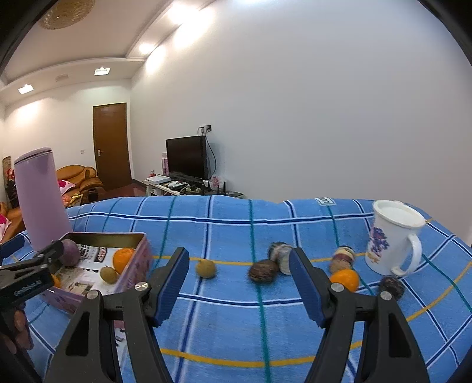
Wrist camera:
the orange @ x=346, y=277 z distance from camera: 0.181 m.
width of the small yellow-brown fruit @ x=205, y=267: 0.028 m.
